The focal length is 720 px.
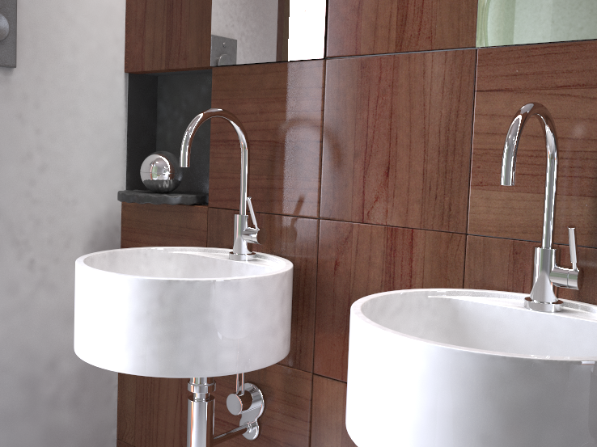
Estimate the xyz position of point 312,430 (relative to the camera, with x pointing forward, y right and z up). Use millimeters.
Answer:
(1479, 29, -423)

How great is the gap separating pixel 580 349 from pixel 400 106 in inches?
20.6

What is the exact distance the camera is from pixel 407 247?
4.34 feet

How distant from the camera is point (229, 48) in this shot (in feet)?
5.13

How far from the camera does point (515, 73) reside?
3.87 feet

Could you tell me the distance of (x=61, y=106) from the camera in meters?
1.66

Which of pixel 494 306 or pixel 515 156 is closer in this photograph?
pixel 515 156

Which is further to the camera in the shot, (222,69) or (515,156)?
(222,69)

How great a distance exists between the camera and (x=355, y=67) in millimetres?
1370

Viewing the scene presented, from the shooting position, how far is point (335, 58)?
141 centimetres

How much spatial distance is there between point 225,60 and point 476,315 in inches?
31.2

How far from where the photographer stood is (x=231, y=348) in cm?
122

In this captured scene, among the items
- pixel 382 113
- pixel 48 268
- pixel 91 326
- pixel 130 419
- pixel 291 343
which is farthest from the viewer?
pixel 130 419

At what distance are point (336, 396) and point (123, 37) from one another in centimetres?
102

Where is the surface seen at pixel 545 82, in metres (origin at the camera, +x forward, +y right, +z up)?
(1.15, 0.39, 0.22)

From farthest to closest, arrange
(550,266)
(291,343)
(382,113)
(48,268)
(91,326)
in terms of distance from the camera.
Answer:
(48,268)
(291,343)
(382,113)
(91,326)
(550,266)

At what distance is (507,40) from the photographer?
1.18 m

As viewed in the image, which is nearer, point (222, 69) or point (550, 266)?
point (550, 266)

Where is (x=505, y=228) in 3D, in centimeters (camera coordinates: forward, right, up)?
(120, 34, -1)

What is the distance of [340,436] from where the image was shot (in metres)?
1.44

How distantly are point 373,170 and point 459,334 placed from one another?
13.9 inches

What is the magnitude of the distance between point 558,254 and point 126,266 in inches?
34.0

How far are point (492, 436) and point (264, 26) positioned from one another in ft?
3.25
